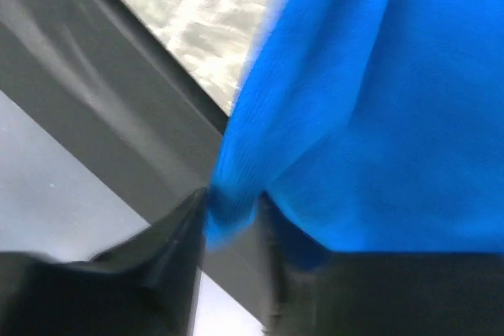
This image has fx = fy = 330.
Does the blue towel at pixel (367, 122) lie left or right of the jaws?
Right
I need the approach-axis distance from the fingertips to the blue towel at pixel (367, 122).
38 millimetres
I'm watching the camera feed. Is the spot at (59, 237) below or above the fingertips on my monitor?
Below
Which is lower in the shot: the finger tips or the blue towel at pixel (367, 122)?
The finger tips
